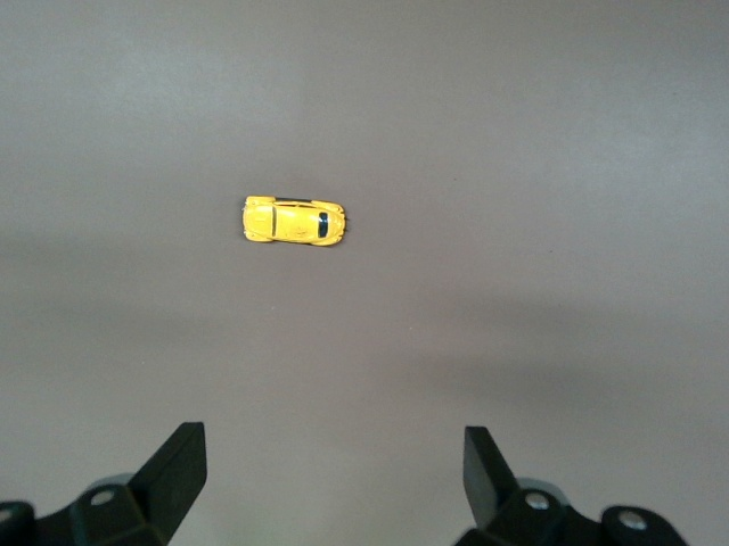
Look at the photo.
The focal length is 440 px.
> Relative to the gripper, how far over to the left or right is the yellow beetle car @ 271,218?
8.3 cm left
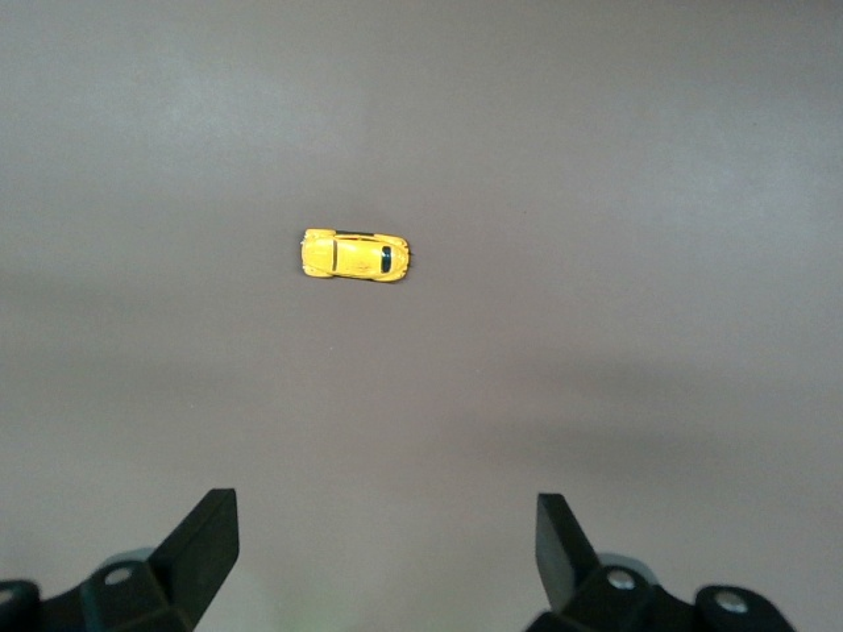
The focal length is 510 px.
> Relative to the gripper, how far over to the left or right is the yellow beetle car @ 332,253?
7.5 cm left
